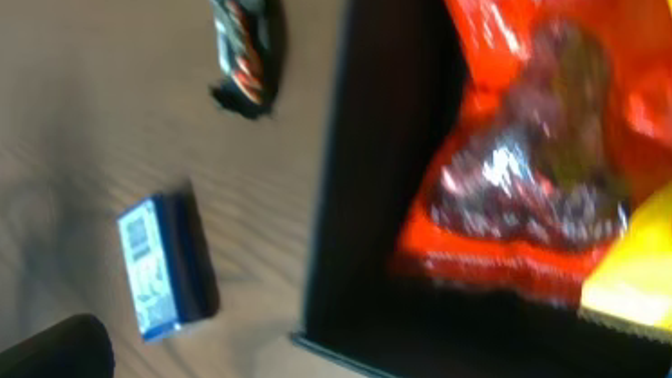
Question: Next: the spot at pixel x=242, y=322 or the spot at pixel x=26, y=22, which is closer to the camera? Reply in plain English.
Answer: Of the spot at pixel x=242, y=322 and the spot at pixel x=26, y=22, the shallower in depth is the spot at pixel x=242, y=322.

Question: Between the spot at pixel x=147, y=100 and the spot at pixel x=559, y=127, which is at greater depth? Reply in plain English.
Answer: From the camera's viewpoint, the farther of the spot at pixel x=147, y=100 and the spot at pixel x=559, y=127 is the spot at pixel x=147, y=100.

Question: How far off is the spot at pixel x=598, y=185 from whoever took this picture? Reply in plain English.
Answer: The distance from the camera to the spot at pixel x=598, y=185 is 6.9 in.

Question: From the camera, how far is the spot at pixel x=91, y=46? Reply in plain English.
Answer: The depth of the spot at pixel x=91, y=46 is 16.9 in.

